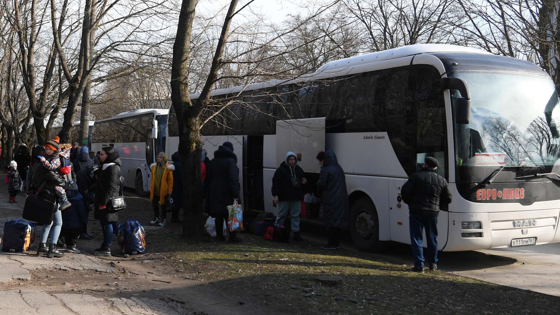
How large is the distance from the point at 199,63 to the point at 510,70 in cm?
580

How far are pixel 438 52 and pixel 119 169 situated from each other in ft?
18.1

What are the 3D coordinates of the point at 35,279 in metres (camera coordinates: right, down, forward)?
(-3.03, 1.52, 6.38)

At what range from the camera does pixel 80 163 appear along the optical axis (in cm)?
1210

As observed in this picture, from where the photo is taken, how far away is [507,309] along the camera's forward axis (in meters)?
5.57

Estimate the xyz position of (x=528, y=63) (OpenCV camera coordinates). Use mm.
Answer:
(4206, -1589, 8703)

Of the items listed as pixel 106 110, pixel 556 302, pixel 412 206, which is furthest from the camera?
pixel 106 110

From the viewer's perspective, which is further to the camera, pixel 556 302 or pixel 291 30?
pixel 291 30

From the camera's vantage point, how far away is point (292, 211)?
9.78m

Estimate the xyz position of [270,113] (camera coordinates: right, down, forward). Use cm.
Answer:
(-21, -101, 1178)

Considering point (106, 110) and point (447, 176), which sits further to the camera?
point (106, 110)

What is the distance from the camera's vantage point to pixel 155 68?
1438 cm

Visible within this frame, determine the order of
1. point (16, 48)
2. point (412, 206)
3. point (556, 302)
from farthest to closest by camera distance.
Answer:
point (16, 48) > point (412, 206) > point (556, 302)

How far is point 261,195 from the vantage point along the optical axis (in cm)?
1255

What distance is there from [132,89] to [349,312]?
1811cm

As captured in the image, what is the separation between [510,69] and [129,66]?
403 inches

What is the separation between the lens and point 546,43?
14.0 metres

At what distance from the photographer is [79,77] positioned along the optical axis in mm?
15734

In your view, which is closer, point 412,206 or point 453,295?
point 453,295

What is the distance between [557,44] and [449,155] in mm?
9703

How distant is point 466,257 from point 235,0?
239 inches

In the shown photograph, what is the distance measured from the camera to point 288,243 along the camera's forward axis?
9531 millimetres

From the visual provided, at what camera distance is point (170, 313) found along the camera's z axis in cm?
522
